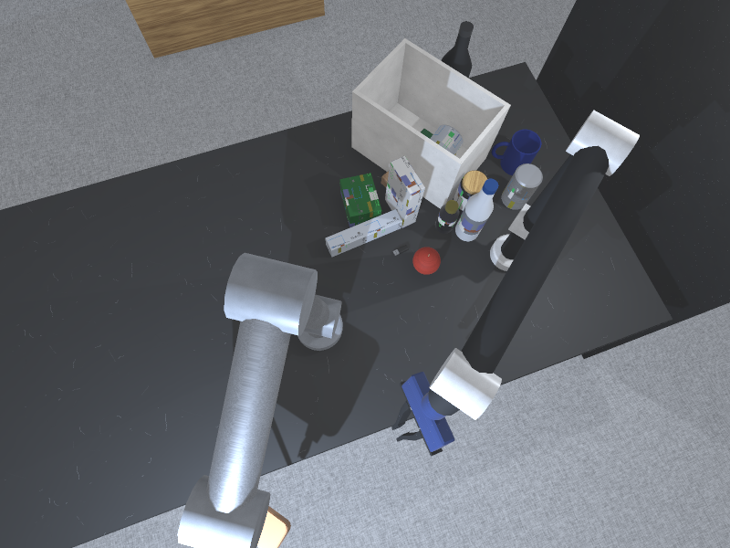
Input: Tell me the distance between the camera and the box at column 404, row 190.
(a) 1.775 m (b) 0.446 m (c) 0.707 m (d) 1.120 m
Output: d
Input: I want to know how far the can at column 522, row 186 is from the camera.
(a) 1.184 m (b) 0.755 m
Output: a
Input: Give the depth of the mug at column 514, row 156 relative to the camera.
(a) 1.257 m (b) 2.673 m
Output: a
